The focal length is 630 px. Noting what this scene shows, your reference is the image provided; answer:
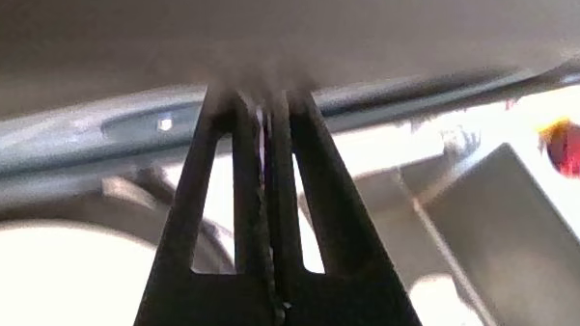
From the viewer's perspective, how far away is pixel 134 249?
30.8cm

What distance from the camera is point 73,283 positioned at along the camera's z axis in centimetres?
31.4

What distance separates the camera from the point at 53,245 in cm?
29.4

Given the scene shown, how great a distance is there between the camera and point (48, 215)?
293 millimetres

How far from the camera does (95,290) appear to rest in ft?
1.05

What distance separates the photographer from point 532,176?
1034 millimetres

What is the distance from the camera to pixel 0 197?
0.926 ft

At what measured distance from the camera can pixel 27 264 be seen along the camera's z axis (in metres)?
0.29

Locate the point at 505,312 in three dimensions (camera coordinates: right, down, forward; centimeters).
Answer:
(34.3, 24.2, 111.0)

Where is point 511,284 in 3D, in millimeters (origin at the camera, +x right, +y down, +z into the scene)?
(349, 191, 1093)

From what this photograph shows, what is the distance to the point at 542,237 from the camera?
3.417 ft
